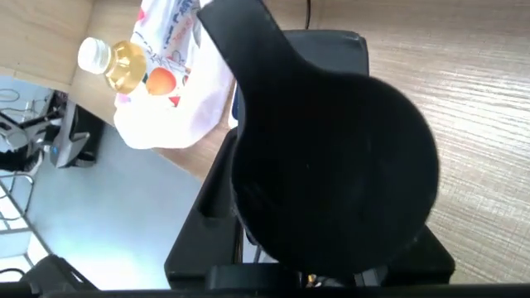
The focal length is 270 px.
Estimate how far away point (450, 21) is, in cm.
27.5
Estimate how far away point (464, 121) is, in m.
0.256
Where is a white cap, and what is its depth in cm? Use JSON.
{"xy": [94, 49], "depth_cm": 30.8}
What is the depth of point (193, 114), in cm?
37.6
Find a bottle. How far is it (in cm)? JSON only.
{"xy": [146, 77], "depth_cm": 34.8}
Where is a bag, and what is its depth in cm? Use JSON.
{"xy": [188, 40], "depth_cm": 47.2}
